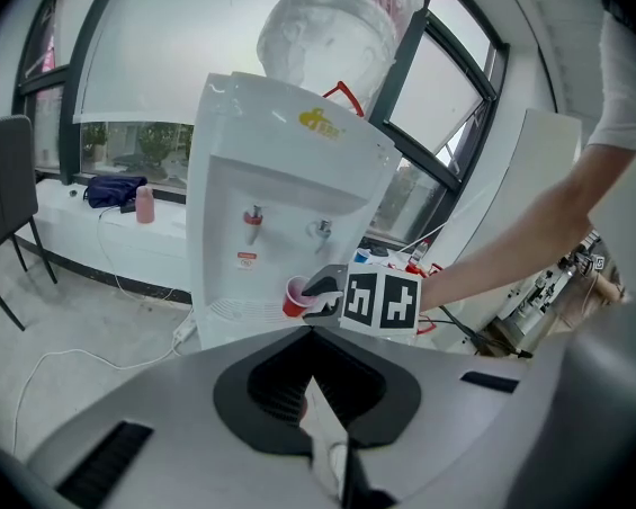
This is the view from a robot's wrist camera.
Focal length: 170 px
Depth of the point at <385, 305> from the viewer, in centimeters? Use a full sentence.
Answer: The depth of the point at <385, 305> is 15.7 cm.
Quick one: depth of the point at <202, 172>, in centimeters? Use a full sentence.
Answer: The point at <202, 172> appears at a camera distance of 17.0 cm.
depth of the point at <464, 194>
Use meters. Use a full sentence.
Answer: Looking through the camera, the point at <464, 194> is about 1.012 m away.
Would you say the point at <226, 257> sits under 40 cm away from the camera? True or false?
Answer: true
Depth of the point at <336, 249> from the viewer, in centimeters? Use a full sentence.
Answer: From the viewpoint of this photo, the point at <336, 249> is 33.0 cm away.
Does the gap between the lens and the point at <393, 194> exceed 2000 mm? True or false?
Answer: false
